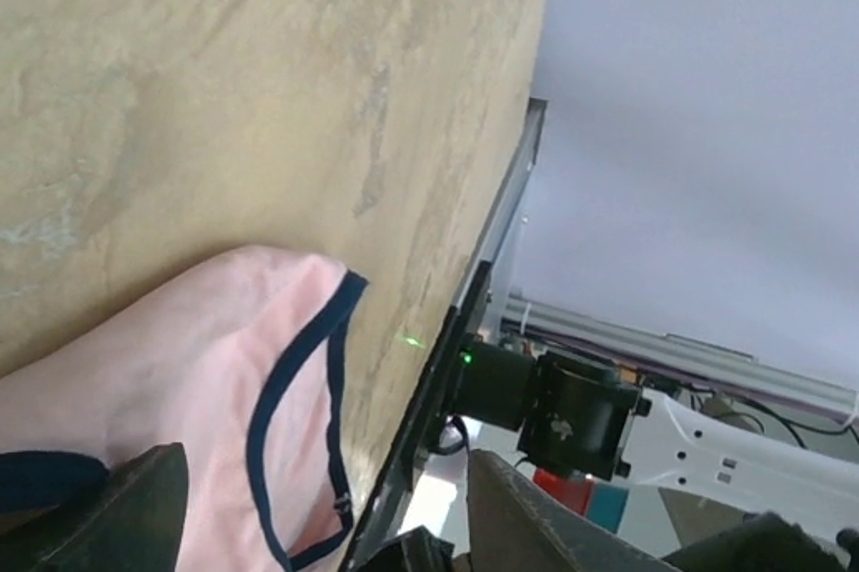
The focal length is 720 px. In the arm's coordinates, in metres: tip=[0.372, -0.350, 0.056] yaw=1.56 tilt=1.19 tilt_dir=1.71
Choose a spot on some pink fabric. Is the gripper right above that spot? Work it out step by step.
Pink fabric: at (157, 378)
Spot straight below the gripper: (192, 414)
Gap right in the picture ≈ -0.007 m
Gap up in the picture ≈ 0.017 m
Picture right, in the arm's axes = (cos(yaw), sin(yaw)) = (cos(1.56), sin(1.56)) = (0.011, 1.000)
Picture up, in the arm's axes = (-sin(yaw), cos(yaw)) = (-1.000, 0.011)
Move = gap right * picture right + gap up * picture up = -0.007 * (0.011, 1.000) + 0.017 * (-1.000, 0.011) = (-0.017, -0.007) m
New position = tip + move = (0.372, -0.350) + (-0.017, -0.007) = (0.355, -0.357) m
Length of the move = sqrt((-0.017)^2 + (-0.007)^2) = 0.018 m
Lined up (within 0.02 m)? 0.018 < 0.02, so yes
